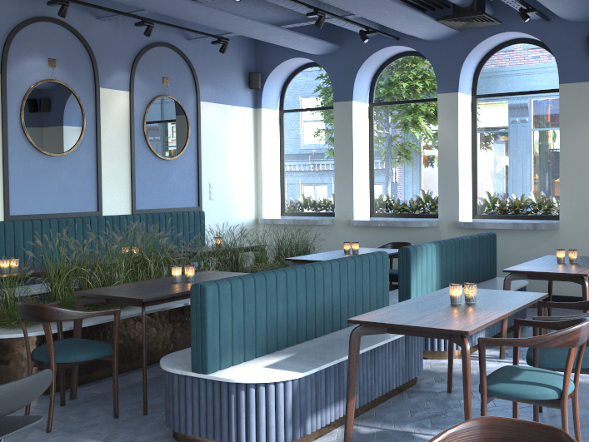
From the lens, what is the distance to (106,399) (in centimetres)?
527

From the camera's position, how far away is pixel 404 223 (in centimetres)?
974

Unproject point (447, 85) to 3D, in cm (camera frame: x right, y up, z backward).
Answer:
(202, 179, -962)

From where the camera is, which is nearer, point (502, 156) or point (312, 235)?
point (502, 156)

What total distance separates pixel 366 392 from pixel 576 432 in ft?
4.55

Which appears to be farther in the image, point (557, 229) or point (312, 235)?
point (312, 235)

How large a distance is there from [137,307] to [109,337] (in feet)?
1.63

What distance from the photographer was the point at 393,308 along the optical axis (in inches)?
170

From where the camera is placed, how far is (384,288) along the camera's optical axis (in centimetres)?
581

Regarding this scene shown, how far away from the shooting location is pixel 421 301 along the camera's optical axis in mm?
4553

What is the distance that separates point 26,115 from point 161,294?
12.9 ft

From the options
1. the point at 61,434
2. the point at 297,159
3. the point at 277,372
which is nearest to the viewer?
the point at 277,372

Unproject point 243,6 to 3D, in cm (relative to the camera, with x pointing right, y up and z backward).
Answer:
(-68, 288, -989)

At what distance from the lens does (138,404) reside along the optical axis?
5.13 m

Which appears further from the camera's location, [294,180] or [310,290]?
[294,180]

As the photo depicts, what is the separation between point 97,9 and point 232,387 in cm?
623

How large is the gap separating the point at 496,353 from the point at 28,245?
496cm

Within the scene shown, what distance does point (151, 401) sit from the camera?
17.0 feet

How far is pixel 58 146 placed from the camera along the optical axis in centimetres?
840

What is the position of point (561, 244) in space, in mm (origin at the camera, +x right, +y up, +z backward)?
(3256, -285, -8903)

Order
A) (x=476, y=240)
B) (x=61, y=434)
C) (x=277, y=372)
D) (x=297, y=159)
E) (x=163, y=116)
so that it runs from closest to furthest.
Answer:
1. (x=277, y=372)
2. (x=61, y=434)
3. (x=476, y=240)
4. (x=163, y=116)
5. (x=297, y=159)

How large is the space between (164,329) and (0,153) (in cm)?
294

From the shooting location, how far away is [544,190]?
947cm
